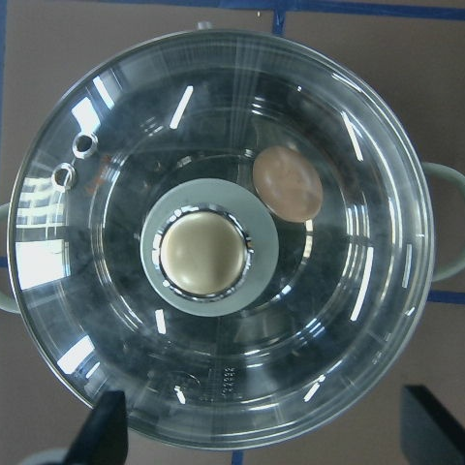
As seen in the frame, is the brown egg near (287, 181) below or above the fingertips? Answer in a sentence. The brown egg near (287, 181) appears above the fingertips in the frame.
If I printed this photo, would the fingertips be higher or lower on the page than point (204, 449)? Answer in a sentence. The fingertips are higher in the photo.
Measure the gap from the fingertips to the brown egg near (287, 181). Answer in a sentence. I'd put it at 16.3 centimeters.
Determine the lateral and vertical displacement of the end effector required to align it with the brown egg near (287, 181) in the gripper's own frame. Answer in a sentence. Move 2.7 centimeters to the right and 7.9 centimeters up.
